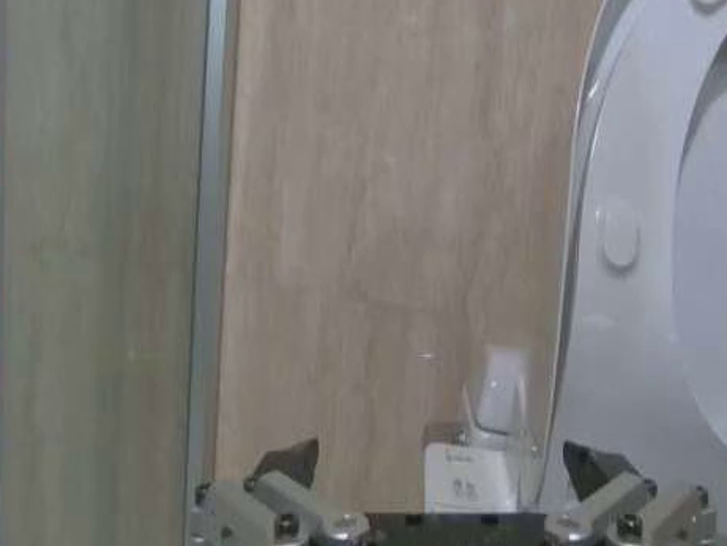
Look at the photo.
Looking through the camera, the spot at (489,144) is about 0.75 m away.
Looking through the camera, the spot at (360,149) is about 0.77 m away.
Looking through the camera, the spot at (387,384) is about 0.78 m away.
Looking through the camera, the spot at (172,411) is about 0.76 m away.
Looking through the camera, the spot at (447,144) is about 0.76 m away.
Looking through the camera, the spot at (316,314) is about 0.80 m away.
